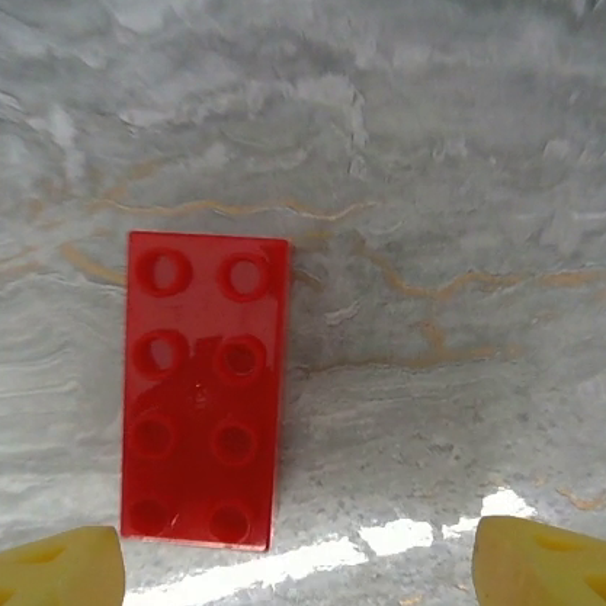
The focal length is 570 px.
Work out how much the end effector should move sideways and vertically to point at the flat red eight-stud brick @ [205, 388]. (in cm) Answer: 1.8 centimetres left / 1.4 centimetres up
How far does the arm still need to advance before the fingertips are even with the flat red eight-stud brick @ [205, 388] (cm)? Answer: Approximately 2.7 centimetres
